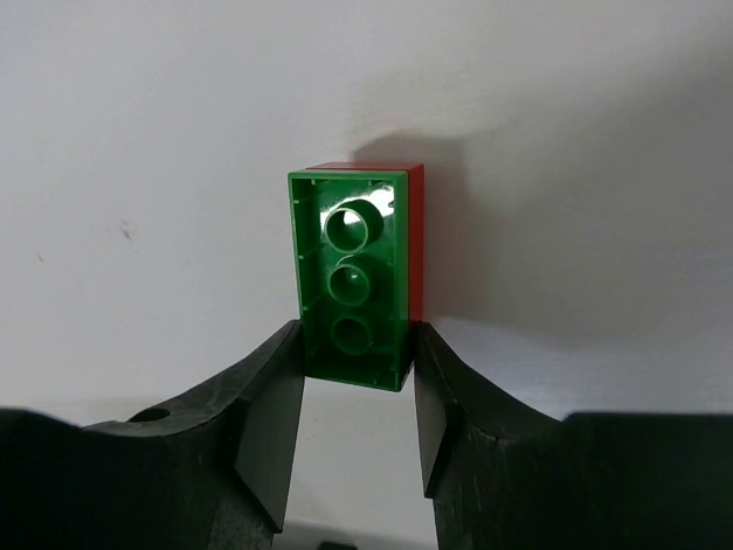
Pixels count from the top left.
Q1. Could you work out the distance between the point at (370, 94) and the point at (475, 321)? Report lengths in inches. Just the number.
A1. 3.2

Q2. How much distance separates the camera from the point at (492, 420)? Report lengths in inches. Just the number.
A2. 2.8

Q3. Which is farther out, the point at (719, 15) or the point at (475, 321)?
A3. point at (475, 321)

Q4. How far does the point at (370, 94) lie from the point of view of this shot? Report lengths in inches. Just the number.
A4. 5.7

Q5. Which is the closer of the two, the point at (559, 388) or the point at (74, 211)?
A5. point at (559, 388)

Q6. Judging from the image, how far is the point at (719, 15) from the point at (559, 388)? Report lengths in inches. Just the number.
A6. 4.2

